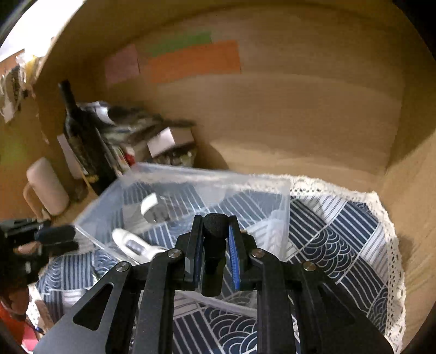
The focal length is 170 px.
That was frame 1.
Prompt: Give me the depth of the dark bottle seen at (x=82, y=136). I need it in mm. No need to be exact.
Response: 257 millimeters

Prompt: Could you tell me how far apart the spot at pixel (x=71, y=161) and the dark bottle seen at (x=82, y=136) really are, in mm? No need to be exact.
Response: 167 millimeters

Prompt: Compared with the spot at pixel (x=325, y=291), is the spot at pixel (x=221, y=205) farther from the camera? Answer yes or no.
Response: yes

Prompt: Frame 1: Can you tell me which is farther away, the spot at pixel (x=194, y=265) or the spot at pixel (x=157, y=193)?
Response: the spot at pixel (x=157, y=193)

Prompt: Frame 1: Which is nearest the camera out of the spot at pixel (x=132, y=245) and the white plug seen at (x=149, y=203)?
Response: the spot at pixel (x=132, y=245)

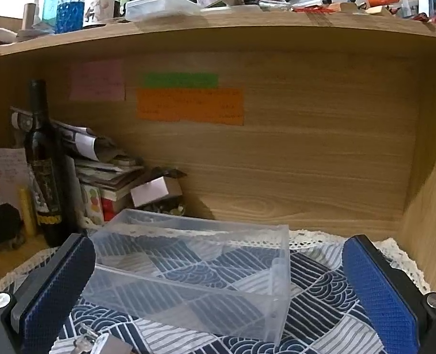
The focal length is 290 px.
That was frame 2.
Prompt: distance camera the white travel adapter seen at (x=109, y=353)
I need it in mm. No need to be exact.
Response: 229 millimeters

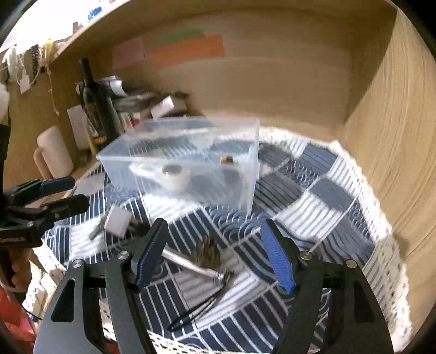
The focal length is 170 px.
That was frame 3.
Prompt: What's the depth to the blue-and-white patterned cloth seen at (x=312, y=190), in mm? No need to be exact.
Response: 229 millimeters

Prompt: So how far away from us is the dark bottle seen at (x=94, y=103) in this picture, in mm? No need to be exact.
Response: 301 millimeters

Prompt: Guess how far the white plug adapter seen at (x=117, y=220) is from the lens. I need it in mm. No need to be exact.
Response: 178 millimeters

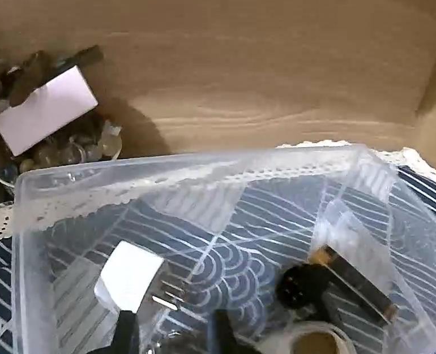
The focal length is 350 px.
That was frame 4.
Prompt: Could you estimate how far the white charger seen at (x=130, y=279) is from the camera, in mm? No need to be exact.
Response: 174 millimeters

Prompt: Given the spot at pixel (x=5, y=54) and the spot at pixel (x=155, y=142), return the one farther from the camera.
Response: the spot at pixel (x=155, y=142)

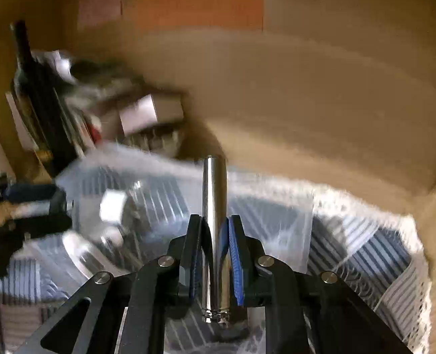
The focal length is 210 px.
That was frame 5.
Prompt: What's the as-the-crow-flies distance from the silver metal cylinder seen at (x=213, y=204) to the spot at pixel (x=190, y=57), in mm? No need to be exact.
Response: 233 millimeters

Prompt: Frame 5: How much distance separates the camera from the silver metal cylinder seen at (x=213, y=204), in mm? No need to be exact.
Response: 120 millimeters

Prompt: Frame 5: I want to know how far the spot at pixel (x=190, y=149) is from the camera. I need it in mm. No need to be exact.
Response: 357 millimeters

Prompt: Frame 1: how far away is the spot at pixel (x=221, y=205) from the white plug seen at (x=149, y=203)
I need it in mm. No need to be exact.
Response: 117 millimeters

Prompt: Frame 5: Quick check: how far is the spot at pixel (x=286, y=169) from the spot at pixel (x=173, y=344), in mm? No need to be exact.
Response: 275 millimeters

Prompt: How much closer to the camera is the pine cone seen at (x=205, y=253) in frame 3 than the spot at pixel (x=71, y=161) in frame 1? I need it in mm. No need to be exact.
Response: 195 millimeters

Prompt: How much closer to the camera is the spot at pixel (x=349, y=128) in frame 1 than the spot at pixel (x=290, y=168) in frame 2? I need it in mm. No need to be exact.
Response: 295 millimeters

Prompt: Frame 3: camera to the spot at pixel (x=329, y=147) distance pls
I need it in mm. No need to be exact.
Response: 318 millimeters

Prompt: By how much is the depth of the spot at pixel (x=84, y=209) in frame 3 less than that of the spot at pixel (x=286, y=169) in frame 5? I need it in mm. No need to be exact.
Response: 180 millimeters

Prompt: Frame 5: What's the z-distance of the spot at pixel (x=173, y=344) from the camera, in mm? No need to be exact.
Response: 134 millimeters

